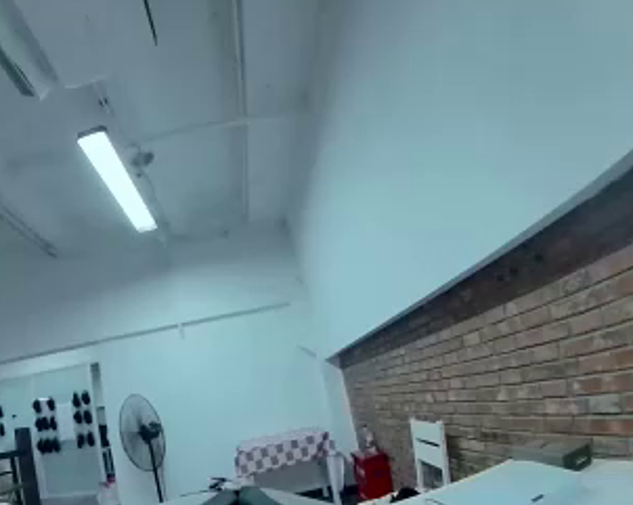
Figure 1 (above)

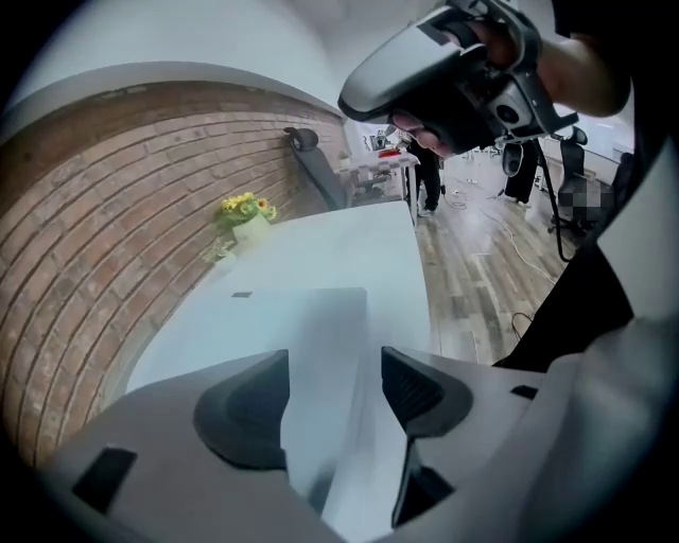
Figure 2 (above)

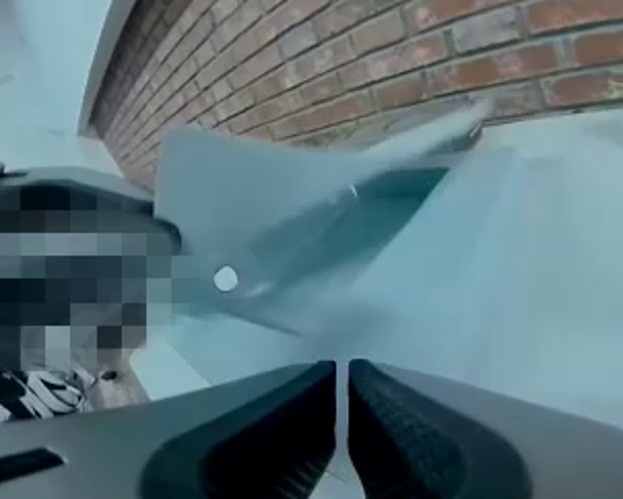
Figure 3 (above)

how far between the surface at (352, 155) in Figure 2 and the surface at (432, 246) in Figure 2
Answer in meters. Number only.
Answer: 1.89
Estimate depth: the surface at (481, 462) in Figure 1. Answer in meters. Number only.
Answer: 1.18
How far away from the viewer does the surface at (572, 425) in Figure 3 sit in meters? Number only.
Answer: 0.06
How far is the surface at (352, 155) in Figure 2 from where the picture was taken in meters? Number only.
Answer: 2.16
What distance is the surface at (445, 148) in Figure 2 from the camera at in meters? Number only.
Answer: 0.10
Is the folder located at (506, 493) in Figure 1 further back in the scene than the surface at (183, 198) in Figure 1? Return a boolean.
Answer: False
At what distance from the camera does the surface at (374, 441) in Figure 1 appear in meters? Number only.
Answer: 2.37
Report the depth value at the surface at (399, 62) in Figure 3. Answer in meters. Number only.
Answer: 0.49
